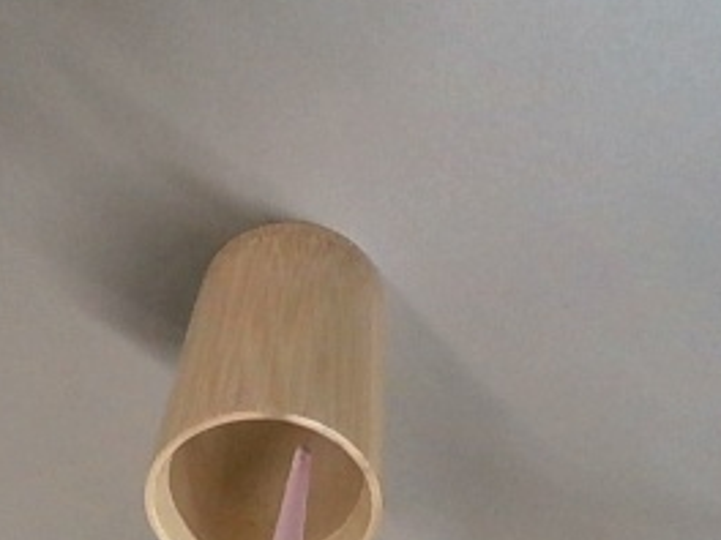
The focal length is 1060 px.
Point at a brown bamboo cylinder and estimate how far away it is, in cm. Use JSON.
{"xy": [279, 375], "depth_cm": 34.8}
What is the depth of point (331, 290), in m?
0.402
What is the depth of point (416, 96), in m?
0.402
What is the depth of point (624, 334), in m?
0.454
